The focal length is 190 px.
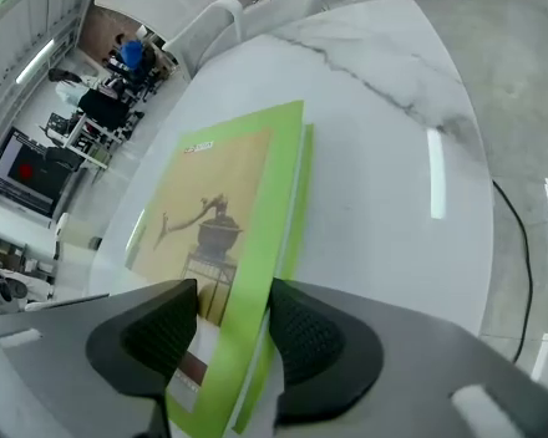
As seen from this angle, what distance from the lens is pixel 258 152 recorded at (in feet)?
0.406

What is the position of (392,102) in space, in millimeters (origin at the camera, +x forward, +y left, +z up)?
(135, -107, 93)

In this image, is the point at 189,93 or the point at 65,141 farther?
the point at 65,141

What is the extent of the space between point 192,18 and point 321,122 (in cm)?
70.4

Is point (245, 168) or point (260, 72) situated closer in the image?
point (245, 168)

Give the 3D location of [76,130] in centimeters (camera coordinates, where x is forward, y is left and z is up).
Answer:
(151.8, 270.6, 116.3)

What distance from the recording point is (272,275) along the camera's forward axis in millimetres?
106

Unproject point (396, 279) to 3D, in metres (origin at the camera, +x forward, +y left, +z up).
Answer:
(0.105, -0.072, -0.036)

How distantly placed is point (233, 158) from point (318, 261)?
3.64 inches

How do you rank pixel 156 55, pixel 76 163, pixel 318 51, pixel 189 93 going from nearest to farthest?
pixel 318 51, pixel 189 93, pixel 76 163, pixel 156 55

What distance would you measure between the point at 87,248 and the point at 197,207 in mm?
1878

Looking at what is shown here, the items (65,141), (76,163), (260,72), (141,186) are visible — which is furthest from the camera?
(76,163)

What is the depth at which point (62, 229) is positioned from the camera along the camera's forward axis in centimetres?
93.1

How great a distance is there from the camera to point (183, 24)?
367mm

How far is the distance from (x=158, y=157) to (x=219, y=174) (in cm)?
24.3

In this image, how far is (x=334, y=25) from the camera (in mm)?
200

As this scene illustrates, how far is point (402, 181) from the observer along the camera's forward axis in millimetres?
118

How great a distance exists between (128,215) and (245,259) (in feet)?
0.911

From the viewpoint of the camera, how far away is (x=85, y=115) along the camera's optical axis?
5.084 ft

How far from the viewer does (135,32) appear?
2007mm

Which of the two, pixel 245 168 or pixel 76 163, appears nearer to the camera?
pixel 245 168

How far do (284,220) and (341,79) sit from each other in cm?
16.9

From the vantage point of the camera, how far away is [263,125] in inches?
5.00
